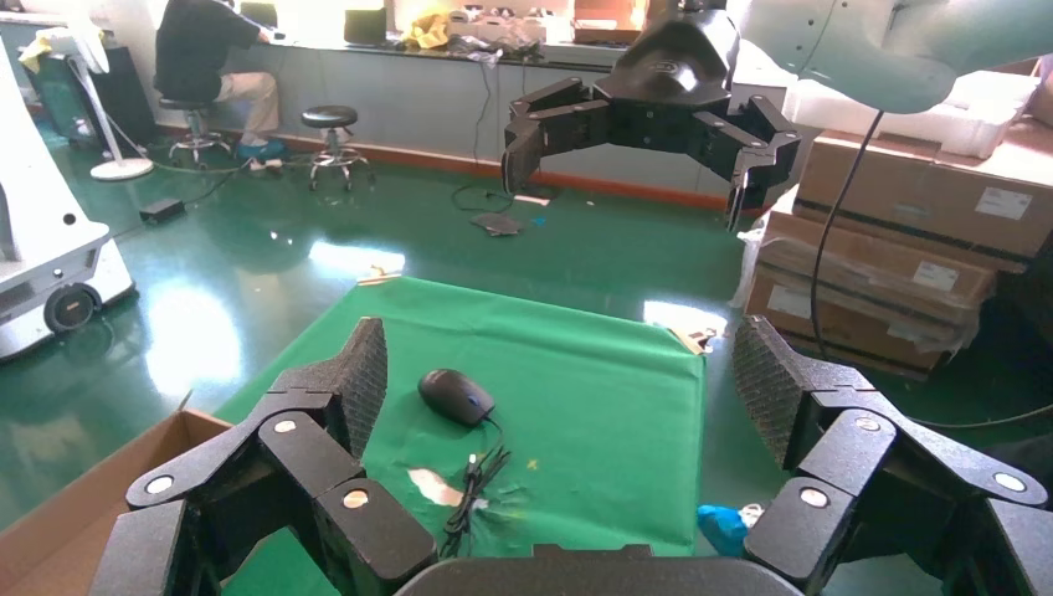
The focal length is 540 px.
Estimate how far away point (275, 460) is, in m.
0.098
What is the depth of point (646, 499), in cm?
58.5
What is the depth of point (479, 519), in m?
0.556
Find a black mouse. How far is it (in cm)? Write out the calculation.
Pixel: (455, 396)
Endpoints: (425, 375), (484, 417)
Apparent size = √((484 - 425)² + (417 - 375)²) = 72 px
Physical size ≈ 9.1 cm
Depth = focal length × physical size / apparent size = 540 × 9.1 / 72 = 68.2 cm
